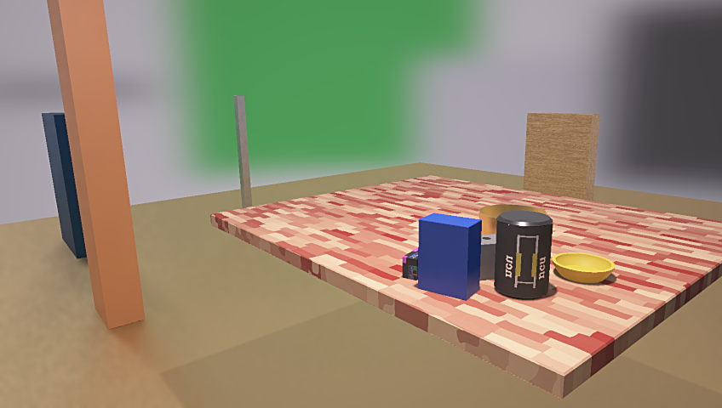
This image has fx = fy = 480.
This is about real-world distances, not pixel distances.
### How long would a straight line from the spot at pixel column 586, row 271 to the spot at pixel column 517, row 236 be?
142 millimeters

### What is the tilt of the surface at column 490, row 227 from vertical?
7 deg

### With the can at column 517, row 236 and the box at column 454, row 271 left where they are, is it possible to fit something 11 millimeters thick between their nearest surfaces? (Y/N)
Y

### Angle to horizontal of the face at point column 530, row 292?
90 deg

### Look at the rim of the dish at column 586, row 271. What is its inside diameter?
78 millimeters

